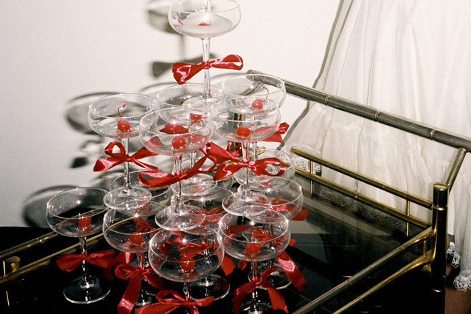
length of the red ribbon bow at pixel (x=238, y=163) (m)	0.11
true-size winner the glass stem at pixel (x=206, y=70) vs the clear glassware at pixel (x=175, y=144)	clear glassware
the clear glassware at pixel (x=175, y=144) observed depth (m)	1.12
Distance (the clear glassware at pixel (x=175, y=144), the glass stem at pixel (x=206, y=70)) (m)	0.17
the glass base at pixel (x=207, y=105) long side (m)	0.06
